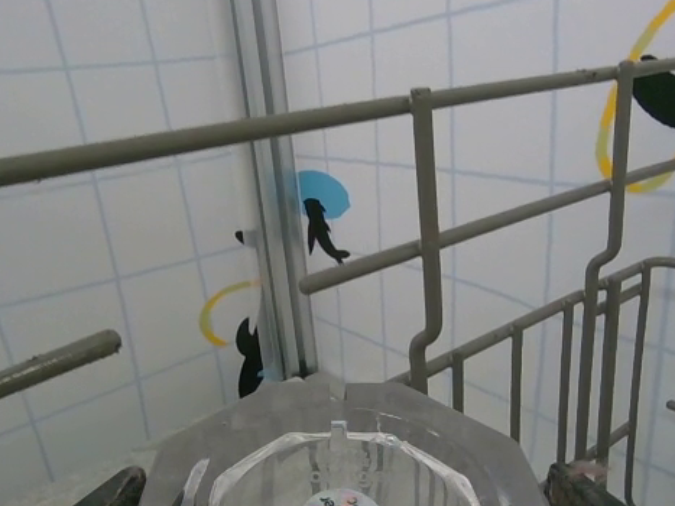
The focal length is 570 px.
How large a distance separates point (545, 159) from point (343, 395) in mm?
255

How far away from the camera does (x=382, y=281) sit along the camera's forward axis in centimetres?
45.9

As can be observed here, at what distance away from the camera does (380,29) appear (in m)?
0.394

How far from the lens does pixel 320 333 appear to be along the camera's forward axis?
0.551m

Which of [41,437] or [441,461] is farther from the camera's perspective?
[41,437]

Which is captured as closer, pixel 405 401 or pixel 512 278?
pixel 405 401

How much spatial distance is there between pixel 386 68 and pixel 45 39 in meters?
0.241

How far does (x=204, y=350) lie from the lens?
524 mm

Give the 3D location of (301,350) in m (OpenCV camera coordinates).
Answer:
(-0.036, 0.097, 0.557)

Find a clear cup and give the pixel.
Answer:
(343, 450)

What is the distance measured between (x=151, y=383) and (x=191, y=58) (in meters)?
0.280

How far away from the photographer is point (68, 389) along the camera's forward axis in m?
0.452

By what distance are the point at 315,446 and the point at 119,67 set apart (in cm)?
41.8

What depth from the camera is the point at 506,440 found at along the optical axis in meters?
0.098

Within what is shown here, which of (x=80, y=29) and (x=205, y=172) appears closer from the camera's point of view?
(x=80, y=29)

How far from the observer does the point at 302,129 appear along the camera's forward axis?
12.3 cm

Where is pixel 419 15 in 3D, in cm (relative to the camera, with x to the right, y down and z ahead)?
(5.2, -14.9, 36.6)

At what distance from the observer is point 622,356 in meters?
0.308
